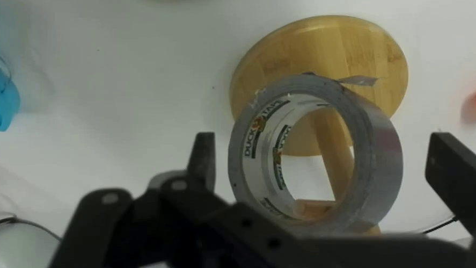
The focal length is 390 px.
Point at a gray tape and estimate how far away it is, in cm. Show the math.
Position in the image: (302, 93)
Edge pixels: (240, 113), (393, 202)
Span in pixels = √((393 − 240)² + (202 − 113)²) = 177 px
True span ≈ 11.3 cm
Depth = focal length × true span / span in pixels = 390 × 11.3 / 177 = 24.9 cm
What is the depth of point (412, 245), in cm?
9.3
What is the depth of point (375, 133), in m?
0.220
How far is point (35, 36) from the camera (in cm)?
30.9
